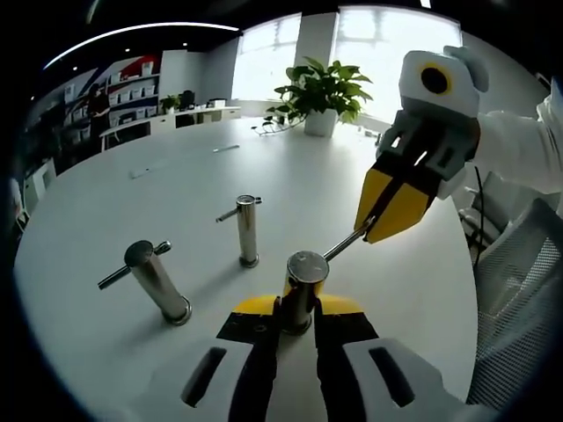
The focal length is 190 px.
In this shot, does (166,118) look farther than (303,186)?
Yes

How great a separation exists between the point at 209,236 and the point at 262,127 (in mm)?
714

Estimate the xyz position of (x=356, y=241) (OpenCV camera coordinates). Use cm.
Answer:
(7.2, 3.0, 20.2)

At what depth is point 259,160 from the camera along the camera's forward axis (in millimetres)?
387

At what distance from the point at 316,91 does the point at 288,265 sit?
741mm

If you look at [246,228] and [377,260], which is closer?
[246,228]

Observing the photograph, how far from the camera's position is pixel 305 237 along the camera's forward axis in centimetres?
19.8

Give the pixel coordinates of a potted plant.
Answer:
(320, 93)

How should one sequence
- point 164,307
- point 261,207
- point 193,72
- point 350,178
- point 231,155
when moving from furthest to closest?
point 193,72, point 231,155, point 350,178, point 261,207, point 164,307

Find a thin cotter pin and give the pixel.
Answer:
(345,242)

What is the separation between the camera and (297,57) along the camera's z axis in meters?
2.143

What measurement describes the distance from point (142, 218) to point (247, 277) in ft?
0.550

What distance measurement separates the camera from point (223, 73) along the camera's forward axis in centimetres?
338.7

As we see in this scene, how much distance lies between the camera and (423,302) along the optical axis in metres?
0.134

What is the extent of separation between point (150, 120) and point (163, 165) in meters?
2.564

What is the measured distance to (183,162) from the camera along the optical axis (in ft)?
1.146

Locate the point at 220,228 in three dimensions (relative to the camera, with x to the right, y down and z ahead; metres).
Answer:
(-0.080, 0.015, 0.193)

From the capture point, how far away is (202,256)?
0.156m

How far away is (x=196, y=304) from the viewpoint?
11.6 cm
